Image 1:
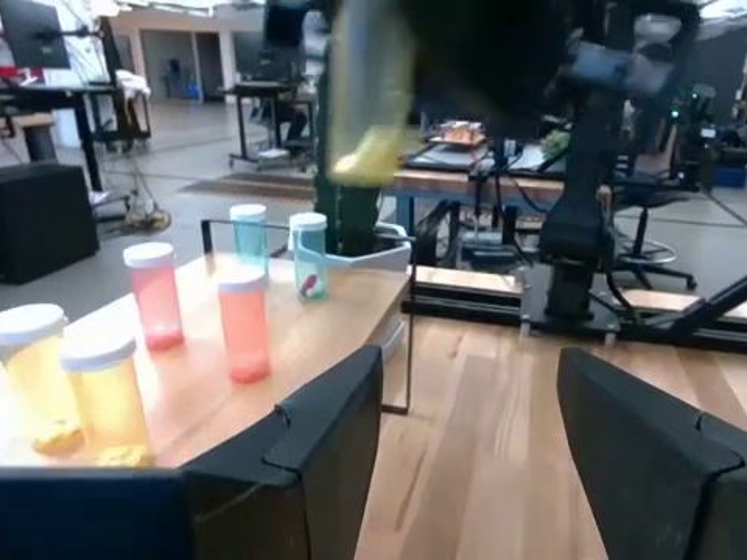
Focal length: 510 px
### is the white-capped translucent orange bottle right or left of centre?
left

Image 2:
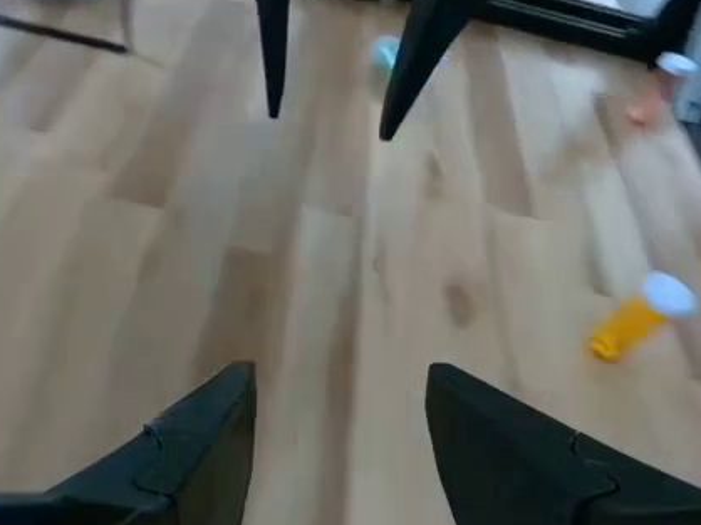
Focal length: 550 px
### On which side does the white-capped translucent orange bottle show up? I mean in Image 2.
right

